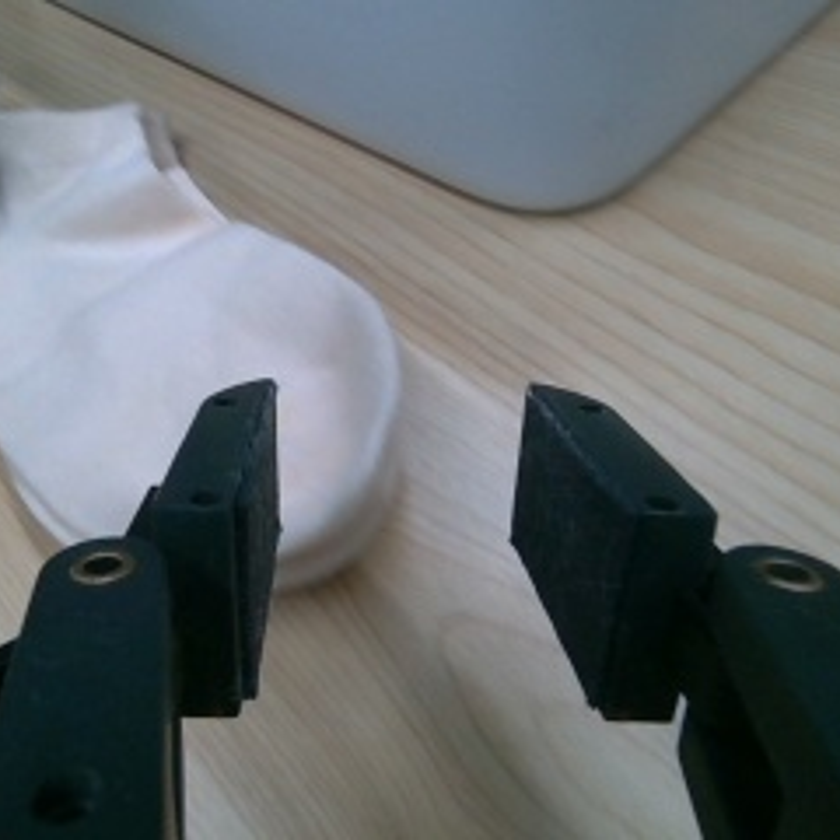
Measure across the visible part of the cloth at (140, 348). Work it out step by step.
Real size ≈ 8.0 cm
Edges: (21, 495), (242, 224)
Apparent size = √((242 − 21)² + (495 − 224)²) = 350 px
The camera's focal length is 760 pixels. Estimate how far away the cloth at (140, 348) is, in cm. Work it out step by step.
Distance = focal length × real size / apparent size = 760 × 8.0 / 350 = 17.4 cm
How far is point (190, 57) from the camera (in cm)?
25.5
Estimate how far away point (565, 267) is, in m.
0.18
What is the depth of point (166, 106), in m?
0.25
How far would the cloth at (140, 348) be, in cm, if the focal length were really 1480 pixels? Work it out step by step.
Distance = focal length × real size / apparent size = 1480 × 8.0 / 350 = 33.8 cm
